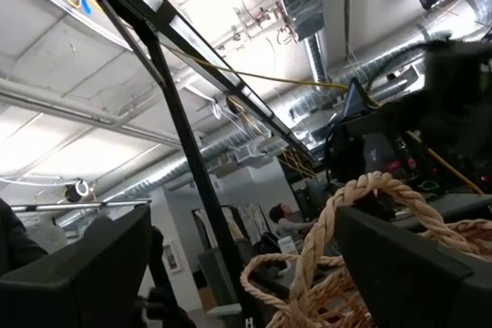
Q1. distance gripper fingertips→the basket near column 480, row 237? A rough figure will do.
A1. about 0.27 meters

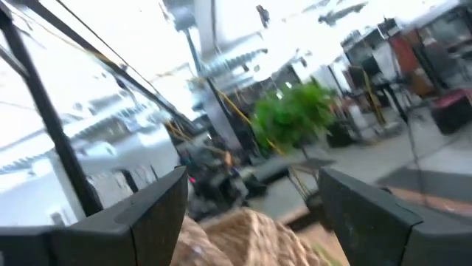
Q2. distance gripper fingertips→the basket near column 262, row 250? A rough figure will do.
A2. about 0.18 meters

